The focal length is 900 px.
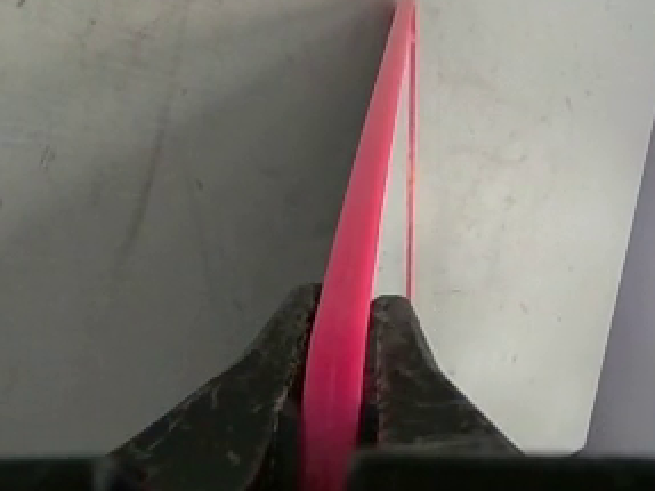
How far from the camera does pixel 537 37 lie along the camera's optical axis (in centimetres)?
53.6

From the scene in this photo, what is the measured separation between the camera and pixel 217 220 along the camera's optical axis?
332 millimetres

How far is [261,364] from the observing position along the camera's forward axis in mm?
111

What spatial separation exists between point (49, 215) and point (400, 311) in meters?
0.163

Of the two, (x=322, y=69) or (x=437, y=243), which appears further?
(x=437, y=243)

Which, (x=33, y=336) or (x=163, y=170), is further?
(x=163, y=170)

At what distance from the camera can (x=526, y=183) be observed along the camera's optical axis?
0.571 m

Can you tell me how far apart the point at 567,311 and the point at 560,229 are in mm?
86

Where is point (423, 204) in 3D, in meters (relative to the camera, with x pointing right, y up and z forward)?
(0.050, 0.021, 0.461)

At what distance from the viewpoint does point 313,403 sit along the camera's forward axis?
0.327 feet

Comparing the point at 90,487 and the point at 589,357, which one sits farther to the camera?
the point at 589,357

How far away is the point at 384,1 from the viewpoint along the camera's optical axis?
38.9 cm

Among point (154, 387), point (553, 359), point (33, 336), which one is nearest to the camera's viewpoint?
point (33, 336)

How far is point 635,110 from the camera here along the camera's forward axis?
73.5cm

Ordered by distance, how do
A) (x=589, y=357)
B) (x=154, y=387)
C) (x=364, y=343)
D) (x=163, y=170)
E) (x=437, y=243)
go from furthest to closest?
(x=589, y=357) > (x=437, y=243) > (x=154, y=387) > (x=163, y=170) > (x=364, y=343)

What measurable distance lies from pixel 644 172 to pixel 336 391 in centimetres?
80.7

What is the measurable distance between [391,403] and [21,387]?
8.09 inches

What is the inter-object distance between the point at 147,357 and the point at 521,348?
1.213 ft

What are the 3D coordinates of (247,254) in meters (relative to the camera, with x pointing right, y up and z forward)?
(-0.030, -0.003, 0.351)

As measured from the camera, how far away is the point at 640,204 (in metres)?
0.845

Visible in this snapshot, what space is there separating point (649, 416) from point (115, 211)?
2.262ft

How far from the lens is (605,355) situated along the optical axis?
0.864 m

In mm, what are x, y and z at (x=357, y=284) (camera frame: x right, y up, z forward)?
(4, -5, 119)
